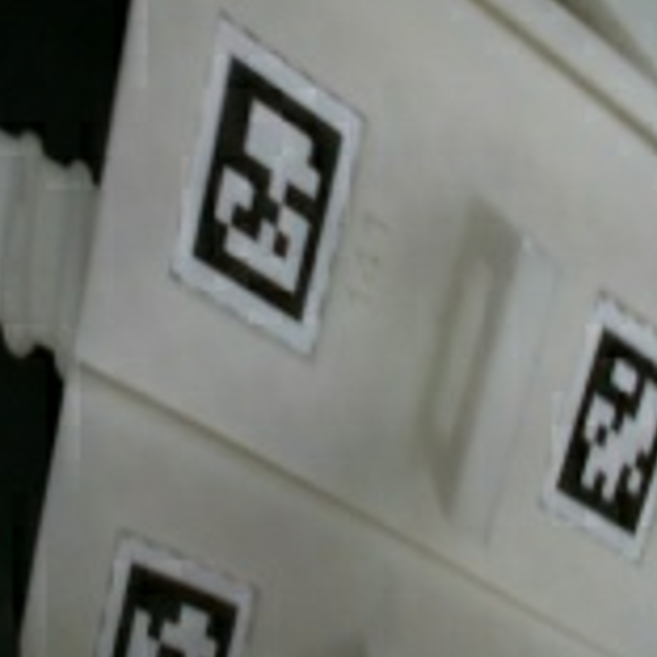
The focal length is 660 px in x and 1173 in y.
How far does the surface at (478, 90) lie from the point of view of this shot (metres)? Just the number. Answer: 0.112
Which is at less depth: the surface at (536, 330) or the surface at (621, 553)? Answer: surface at (536, 330)
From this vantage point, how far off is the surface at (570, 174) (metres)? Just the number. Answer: 0.119
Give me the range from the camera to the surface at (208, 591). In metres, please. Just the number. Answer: 0.121
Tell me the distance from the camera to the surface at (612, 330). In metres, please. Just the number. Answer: 0.127
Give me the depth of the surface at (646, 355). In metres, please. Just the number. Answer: 0.129
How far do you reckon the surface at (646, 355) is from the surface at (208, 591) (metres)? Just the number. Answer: 0.087
